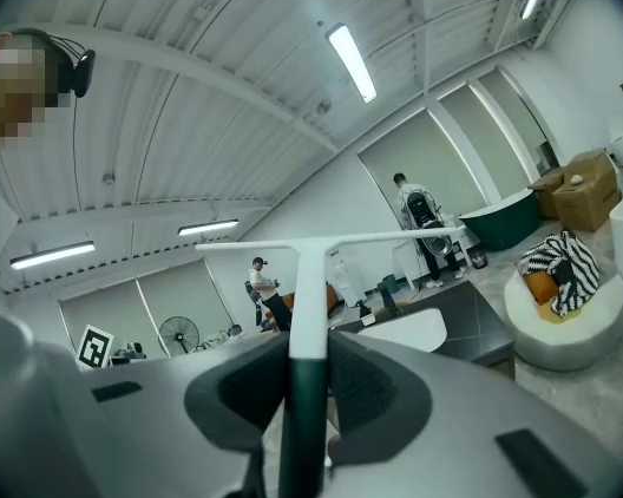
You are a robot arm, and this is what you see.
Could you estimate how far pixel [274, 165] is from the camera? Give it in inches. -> I'd say 107.1 in.
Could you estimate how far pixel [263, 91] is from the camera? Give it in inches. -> I'd say 53.5 in.
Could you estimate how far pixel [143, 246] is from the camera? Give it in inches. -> I'd say 100.5 in.
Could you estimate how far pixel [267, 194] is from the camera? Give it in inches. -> I'd say 139.6 in.
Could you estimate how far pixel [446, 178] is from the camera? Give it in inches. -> I'd say 94.5 in.
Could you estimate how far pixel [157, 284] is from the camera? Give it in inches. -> I'd say 120.8 in.
